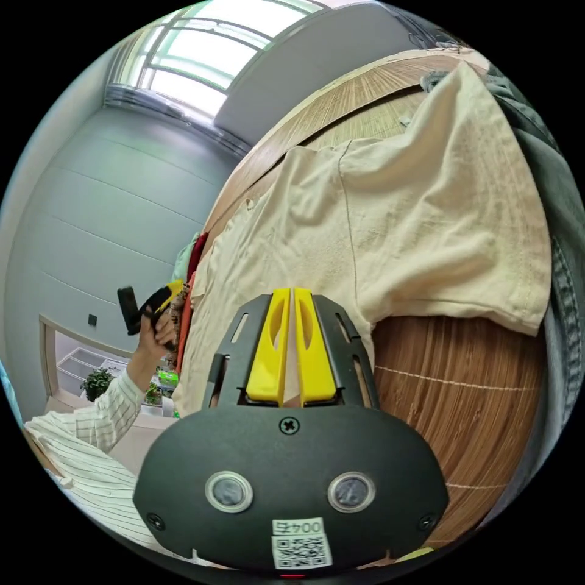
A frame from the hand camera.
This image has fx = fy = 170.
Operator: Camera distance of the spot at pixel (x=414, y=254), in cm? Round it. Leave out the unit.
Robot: 11
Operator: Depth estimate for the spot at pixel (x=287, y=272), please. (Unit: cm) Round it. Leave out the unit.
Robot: 22
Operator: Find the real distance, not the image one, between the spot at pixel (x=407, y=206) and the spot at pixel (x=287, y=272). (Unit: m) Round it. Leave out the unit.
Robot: 0.16
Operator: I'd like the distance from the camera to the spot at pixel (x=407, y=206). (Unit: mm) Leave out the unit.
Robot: 119
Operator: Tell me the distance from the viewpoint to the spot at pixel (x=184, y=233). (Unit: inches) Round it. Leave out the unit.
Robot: 60
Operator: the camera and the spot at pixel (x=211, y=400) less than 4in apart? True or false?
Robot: true
